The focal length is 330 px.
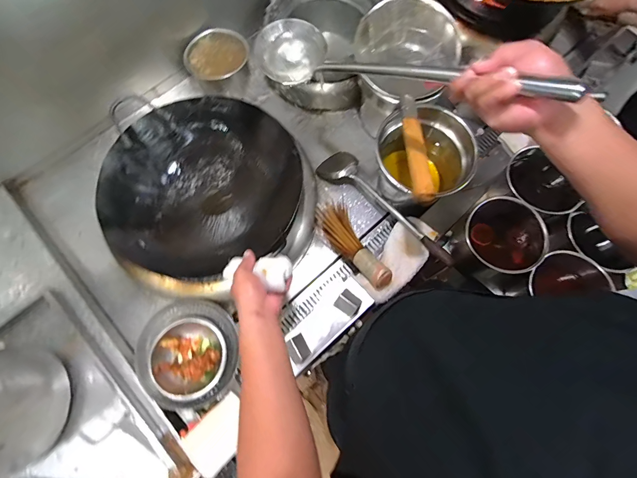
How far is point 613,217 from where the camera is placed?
1.311 feet

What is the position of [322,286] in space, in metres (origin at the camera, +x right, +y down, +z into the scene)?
(0.011, 0.130, 0.883)

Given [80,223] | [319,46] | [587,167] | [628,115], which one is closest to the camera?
[587,167]

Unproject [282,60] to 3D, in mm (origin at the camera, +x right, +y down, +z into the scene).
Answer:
(-75, -370, 676)

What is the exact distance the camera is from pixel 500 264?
74.5 centimetres

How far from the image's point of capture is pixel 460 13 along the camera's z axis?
95.5 centimetres

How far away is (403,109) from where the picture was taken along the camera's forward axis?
724mm

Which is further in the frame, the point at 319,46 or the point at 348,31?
the point at 348,31

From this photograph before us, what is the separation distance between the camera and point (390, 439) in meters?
0.307

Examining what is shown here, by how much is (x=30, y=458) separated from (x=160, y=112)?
2.551 feet

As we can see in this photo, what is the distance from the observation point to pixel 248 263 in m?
0.588

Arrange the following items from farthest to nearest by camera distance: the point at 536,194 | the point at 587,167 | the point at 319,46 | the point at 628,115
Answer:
the point at 628,115, the point at 536,194, the point at 319,46, the point at 587,167

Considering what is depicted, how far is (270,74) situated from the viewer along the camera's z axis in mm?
670

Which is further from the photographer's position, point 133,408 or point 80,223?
point 80,223

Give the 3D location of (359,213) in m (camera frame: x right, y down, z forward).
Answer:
(0.115, -0.072, 0.914)

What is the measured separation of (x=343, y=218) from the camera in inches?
33.25

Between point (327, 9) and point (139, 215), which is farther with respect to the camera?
point (327, 9)

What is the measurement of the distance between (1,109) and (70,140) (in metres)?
0.161

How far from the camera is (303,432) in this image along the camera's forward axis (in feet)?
1.409

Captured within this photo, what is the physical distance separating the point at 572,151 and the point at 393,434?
379 millimetres

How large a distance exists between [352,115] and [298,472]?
0.911 m

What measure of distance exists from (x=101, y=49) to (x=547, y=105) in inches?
41.25

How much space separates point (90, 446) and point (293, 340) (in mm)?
485
